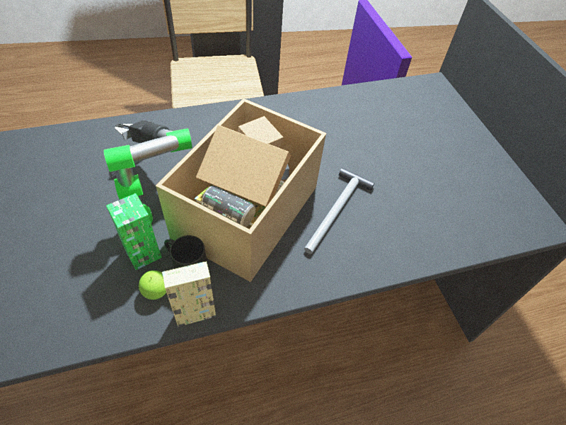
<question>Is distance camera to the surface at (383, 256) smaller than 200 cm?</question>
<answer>yes</answer>
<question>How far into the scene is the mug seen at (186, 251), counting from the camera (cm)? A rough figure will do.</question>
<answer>approximately 114 cm</answer>
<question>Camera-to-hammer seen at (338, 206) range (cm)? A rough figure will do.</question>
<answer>approximately 126 cm</answer>
